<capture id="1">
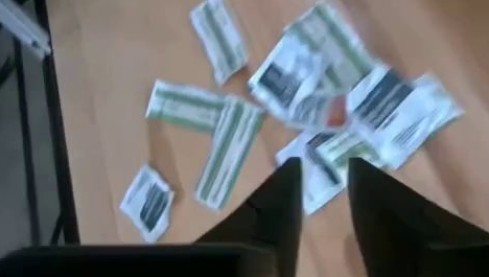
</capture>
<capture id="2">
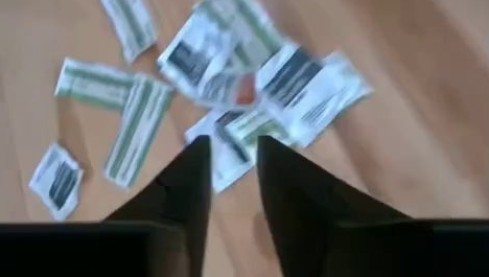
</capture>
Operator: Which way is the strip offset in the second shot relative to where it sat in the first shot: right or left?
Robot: left
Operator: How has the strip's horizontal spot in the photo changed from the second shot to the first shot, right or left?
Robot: right
